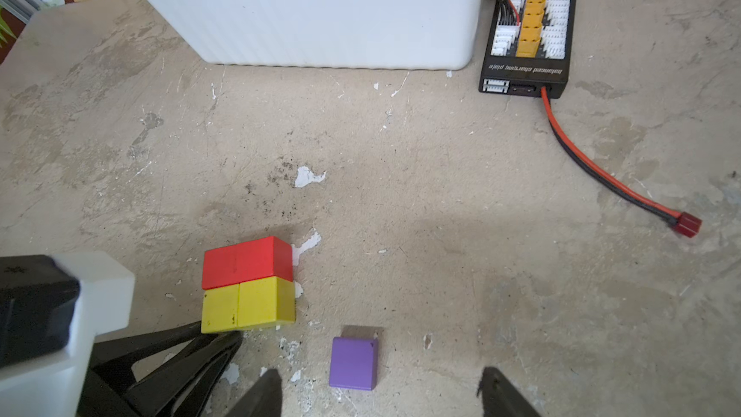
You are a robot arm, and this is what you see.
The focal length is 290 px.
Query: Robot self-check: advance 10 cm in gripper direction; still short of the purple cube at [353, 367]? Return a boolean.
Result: false
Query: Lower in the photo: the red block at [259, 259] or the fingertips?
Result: The fingertips are lower in the photo.
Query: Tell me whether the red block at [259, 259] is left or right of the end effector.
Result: Looks like left.
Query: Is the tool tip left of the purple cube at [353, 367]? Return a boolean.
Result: false
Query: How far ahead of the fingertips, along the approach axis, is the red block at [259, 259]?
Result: Roughly 12.2 cm ahead of the tips.
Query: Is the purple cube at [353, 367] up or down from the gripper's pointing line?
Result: It's down.
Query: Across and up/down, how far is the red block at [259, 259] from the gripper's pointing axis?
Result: You'd move 8.9 cm to the left and 3.5 cm down.
